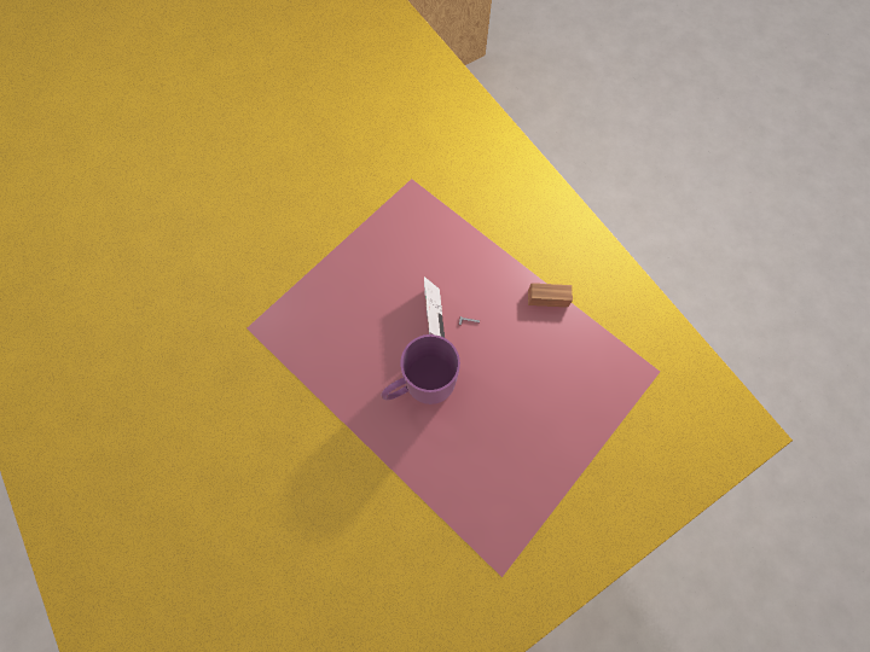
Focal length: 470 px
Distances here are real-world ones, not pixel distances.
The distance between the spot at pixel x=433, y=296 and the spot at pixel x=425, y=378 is 14 centimeters.
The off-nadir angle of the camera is 19 deg.
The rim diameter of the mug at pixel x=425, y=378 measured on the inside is 8 centimeters.
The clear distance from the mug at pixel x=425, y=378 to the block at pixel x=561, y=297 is 17 centimeters.
